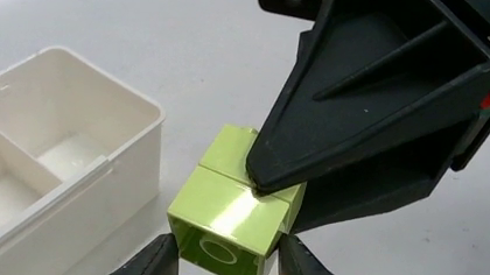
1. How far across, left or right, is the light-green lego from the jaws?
Left 0.002 metres.
